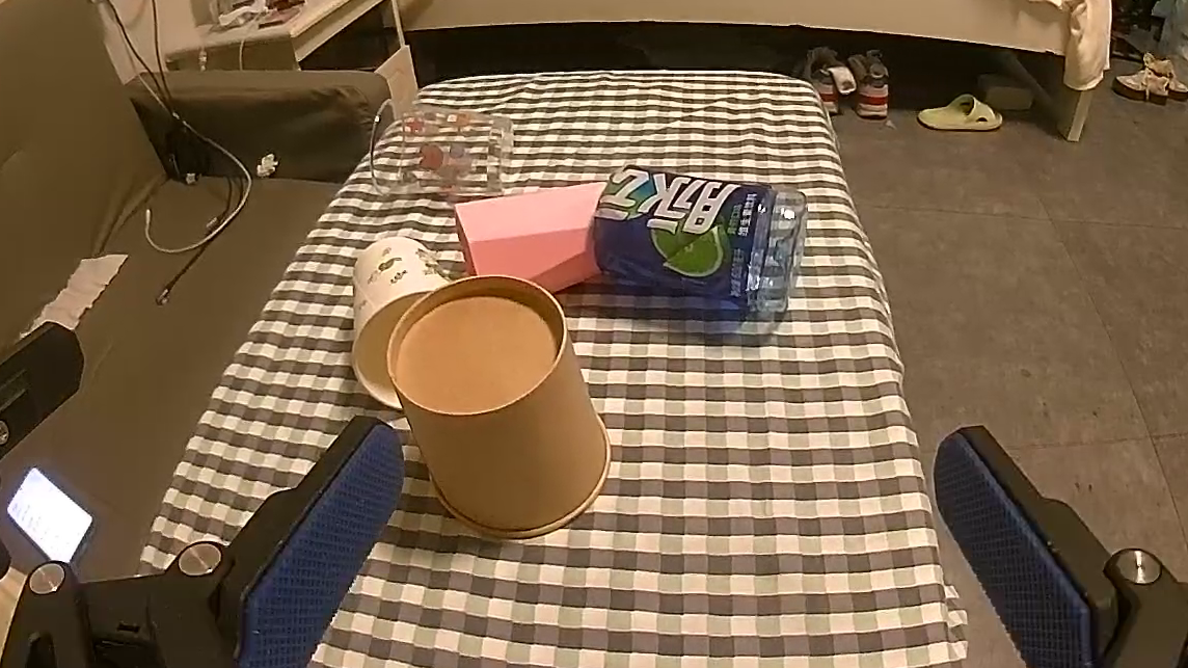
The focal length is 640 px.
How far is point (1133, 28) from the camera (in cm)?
241.8
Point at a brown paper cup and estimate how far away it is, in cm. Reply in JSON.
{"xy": [484, 370], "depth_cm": 23.5}
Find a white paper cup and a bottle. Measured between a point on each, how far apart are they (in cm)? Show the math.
White paper cup: at (398, 271), depth: about 30.3 cm
Bottle: at (721, 243), depth: about 32.9 cm
Difference across the image: about 16.4 cm
Depth difference = 32.9 - 30.3 = 2.6 cm
Total distance = sqrt(difference across the image^2 + depth difference^2) = sqrt(16.4^2 + 2.6^2) = 16.6 cm
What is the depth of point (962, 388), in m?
0.93
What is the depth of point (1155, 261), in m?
1.14
